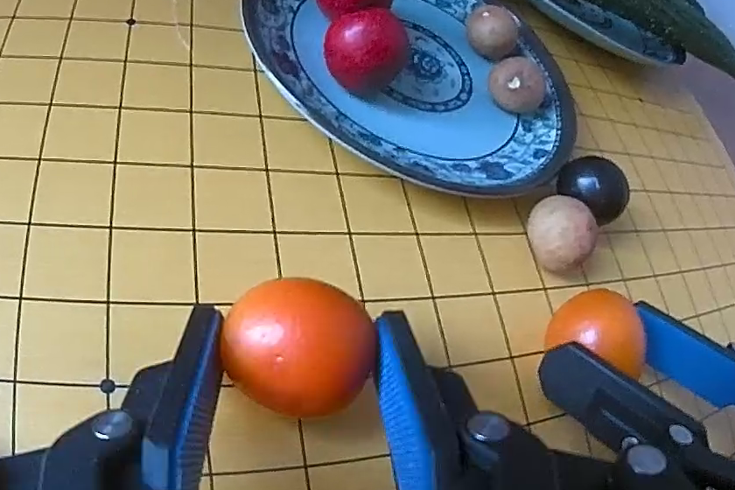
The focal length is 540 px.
the orange span across (cm)	3.3
the yellow grid board depth (cm)	15.9
lens-to-orange distance (cm)	10.4
